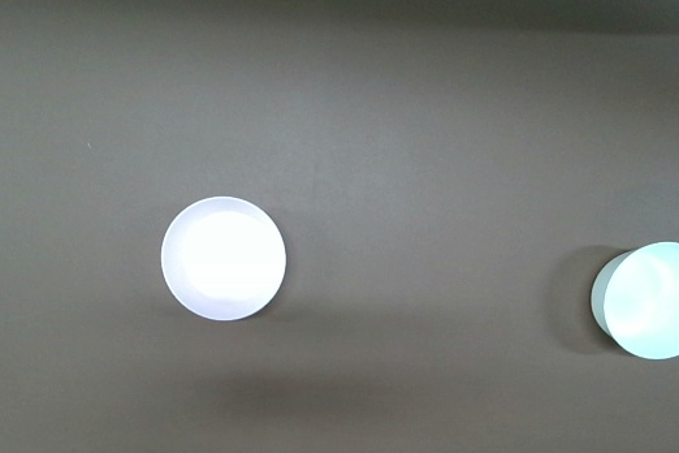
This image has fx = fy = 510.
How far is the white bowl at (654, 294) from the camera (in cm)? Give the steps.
Real size ≈ 11.9 cm
Edges: (653, 244), (653, 358)
Apparent size = 358 − 244 = 114 px
Distance from the camera = focal length × real size / apparent size = 510 × 11.9 / 114 = 53.2 cm
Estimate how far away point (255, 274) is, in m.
0.533
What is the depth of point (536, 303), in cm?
54.4
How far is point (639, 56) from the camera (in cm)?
51.7
